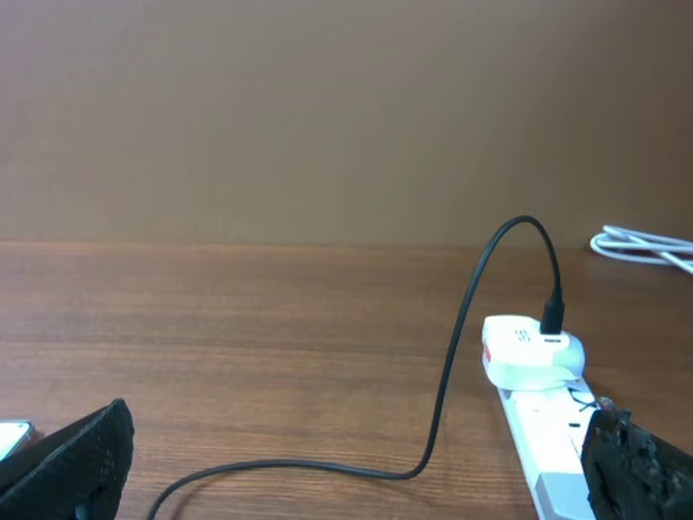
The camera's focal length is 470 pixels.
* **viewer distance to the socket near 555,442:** 0.298 metres
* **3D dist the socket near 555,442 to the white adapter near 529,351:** 0.064 metres
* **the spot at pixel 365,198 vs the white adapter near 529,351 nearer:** the white adapter near 529,351
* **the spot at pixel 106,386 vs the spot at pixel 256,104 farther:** the spot at pixel 256,104
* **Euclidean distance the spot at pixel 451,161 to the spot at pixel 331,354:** 0.309 metres
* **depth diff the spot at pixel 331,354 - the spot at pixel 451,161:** -0.170 metres
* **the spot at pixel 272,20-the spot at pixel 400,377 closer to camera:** the spot at pixel 400,377
